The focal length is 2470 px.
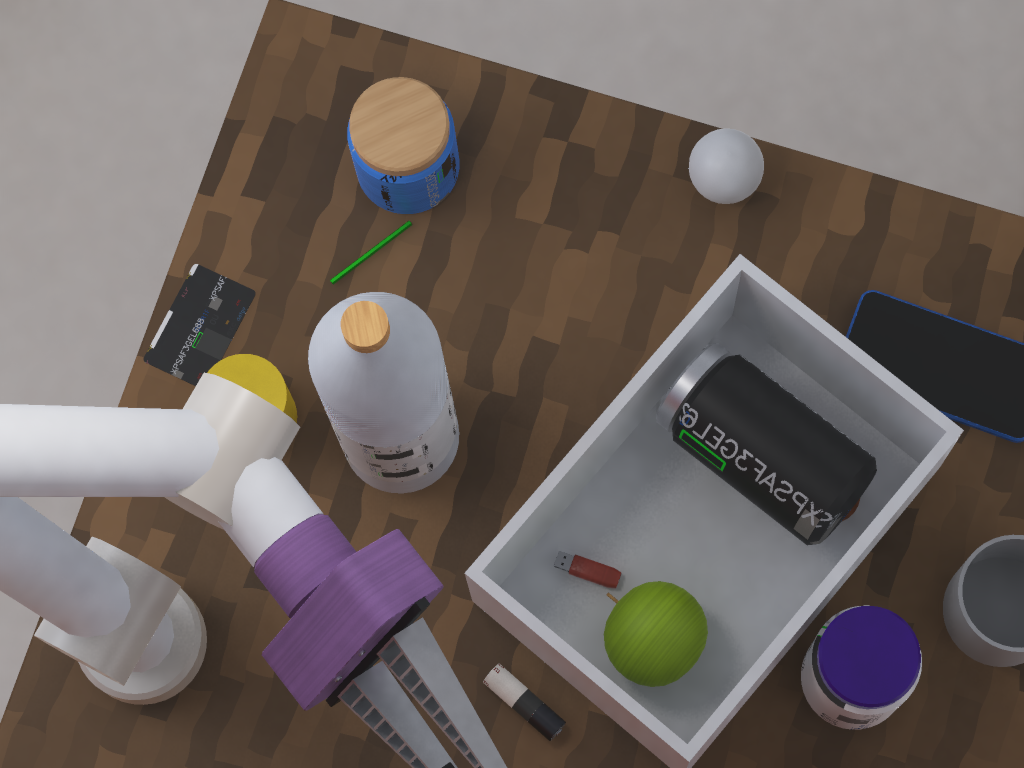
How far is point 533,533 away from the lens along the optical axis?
5.843ft

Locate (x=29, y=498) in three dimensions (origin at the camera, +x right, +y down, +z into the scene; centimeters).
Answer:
(-51.1, 12.1, 261.8)

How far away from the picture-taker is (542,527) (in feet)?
5.897

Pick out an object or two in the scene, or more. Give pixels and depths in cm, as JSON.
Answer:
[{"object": "USB stick", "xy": [588, 569], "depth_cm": 181.0}, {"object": "jar", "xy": [766, 443], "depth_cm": 172.0}]

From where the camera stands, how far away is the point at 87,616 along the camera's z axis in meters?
1.609

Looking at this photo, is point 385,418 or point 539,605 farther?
point 539,605

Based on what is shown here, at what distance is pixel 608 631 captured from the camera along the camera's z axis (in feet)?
5.756

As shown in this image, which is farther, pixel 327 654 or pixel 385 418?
pixel 385 418

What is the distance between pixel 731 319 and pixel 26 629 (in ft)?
3.384

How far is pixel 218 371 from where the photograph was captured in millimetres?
1798

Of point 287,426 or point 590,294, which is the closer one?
point 287,426

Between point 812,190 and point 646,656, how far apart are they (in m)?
0.397

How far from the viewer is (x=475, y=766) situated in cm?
148.5

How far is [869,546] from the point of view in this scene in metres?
1.731

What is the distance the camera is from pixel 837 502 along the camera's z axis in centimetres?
170.8

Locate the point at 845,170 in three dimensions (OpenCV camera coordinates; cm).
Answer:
(25.5, -16.3, 189.3)

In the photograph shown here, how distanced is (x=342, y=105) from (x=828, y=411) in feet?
1.455

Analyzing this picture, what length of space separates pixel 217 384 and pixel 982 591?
2.013ft
